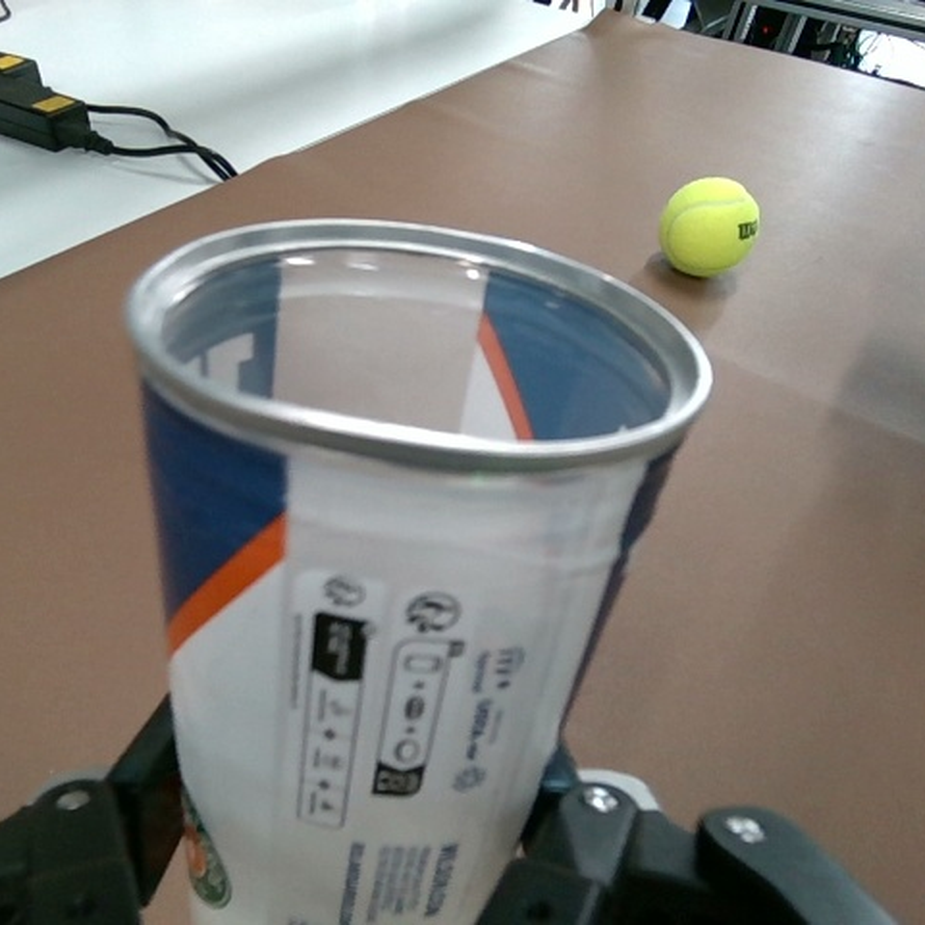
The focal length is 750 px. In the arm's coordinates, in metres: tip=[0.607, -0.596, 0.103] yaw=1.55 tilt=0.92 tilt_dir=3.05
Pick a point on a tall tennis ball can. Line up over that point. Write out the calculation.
Tall tennis ball can: pixel (397, 581)
Spot straight below the gripper: (344, 909)
Error right in the picture ≈ 0.003 m
Error up in the picture ≈ -0.025 m (as if seen from straight overhead; perspective puts the point's pixel above the landing spot)
Picture right, in the arm's axes = (cos(yaw), sin(yaw)) = (cos(1.55), sin(1.55)) = (0.021, 1.000)
Picture up, in the arm's axes = (-sin(yaw), cos(yaw)) = (-1.000, 0.021)
Move = error right × picture right + error up × picture up = 0.003 × (0.021, 1.000) + (-0.025) × (-1.000, 0.021) = (0.025, 0.002) m
Goal = tip + move = (0.607, -0.596) + (0.025, 0.002) = (0.632, -0.594) m
Distance to move = √(0.025² + 0.002²) = 0.025 m
Lined up before the move (within 0.02 m)? 0.025 ≥ 0.02, so no
